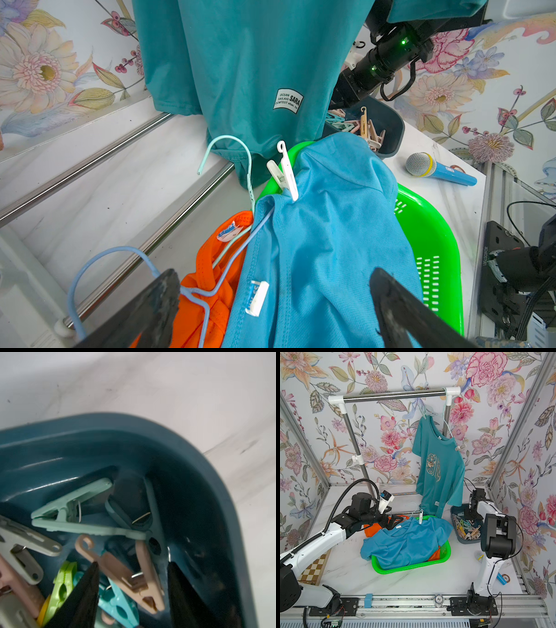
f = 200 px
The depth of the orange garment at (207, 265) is 17.1 centimetres.
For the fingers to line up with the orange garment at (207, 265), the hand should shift 5.9 centimetres left.
